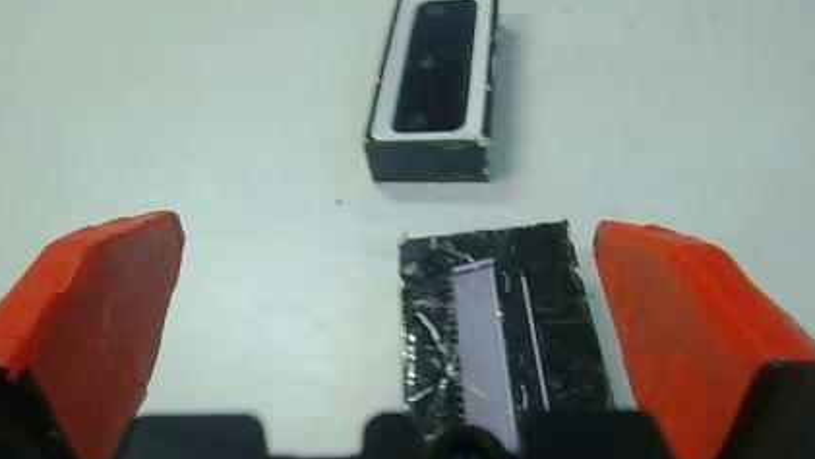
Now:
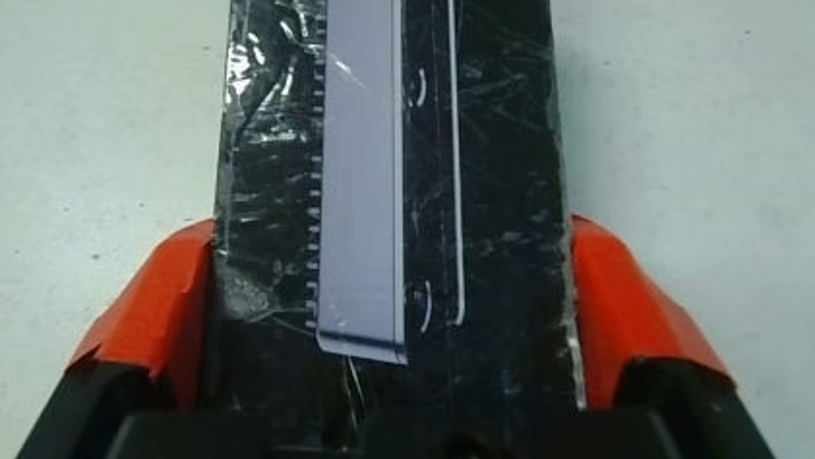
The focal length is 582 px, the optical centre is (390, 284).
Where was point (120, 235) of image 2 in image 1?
[310, 150]
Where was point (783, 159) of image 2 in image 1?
[653, 115]
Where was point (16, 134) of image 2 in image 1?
[261, 108]
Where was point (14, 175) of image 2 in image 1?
[261, 125]
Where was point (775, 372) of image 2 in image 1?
[622, 205]
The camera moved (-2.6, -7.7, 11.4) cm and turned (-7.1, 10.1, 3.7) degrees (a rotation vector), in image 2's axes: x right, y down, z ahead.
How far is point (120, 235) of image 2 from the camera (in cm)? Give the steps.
Match in image 1: (310, 150)
Lens distortion: small
Corrected for the turn = (310, 150) rotated by (7.1, -10.1, -3.7) degrees = (185, 73)
Parallax in y = 73 − 235 = -162 px
Pixels from centre = 73 − 284 = -211 px
Depth = (focal length × move down − pixels from centre × move ahead) / parallax = (582 × (-7.7) − (-211) × 11.4) / (-162) = (-4481.4 − (-2405.4)) / (-162) = -2076 / (-162) = 12.8 cm
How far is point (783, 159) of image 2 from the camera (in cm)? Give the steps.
Match in image 1: (653, 115)
Lens distortion: small
Corrected for the turn = (653, 115) rotated by (7.1, -10.1, -3.7) degrees = (533, 33)
Parallax in x = 533 − 783 = -250 px
Pixels from centre = 533 − 390 = 143 px
Depth = (focal length × move right − pixels from centre × move ahead) / parallax = (582 × (-2.6) − 143 × 11.4) / (-250) = (-1513.2 − 1630.2) / (-250) = -3143.4 / (-250) = 12.6 cm
